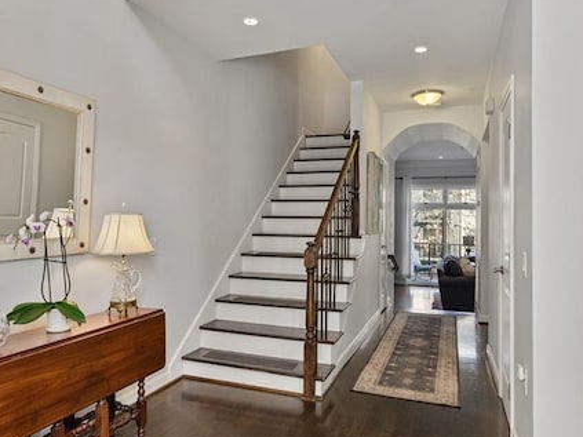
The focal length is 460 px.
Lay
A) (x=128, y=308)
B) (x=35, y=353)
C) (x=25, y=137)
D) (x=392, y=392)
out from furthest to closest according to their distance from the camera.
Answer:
(x=392, y=392)
(x=128, y=308)
(x=25, y=137)
(x=35, y=353)

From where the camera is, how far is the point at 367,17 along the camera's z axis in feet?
10.5

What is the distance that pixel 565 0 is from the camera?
6.56ft

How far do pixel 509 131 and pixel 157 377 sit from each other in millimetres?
2885

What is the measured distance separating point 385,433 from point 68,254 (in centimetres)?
210

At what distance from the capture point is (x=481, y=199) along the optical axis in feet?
18.3

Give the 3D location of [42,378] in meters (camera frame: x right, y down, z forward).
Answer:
(-1.07, 0.68, 1.91)

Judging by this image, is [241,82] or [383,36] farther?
[241,82]

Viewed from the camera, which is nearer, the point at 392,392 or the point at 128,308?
the point at 128,308

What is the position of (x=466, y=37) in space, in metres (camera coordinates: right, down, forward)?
(1.33, -1.38, 3.55)

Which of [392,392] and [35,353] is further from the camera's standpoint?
[392,392]

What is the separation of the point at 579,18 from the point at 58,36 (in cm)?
253

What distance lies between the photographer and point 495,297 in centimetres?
386

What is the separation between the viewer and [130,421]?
2.56m

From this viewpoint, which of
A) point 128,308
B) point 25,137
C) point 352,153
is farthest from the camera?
point 352,153

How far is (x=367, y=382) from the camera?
350 centimetres

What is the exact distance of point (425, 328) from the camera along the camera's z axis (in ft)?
17.5

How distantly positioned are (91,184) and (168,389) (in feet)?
5.32

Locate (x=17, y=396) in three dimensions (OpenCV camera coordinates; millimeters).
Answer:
(-1104, 716, 1792)

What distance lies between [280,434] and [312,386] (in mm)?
552

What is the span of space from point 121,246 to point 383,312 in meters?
4.22

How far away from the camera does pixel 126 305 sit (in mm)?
2607

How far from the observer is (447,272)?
23.2ft
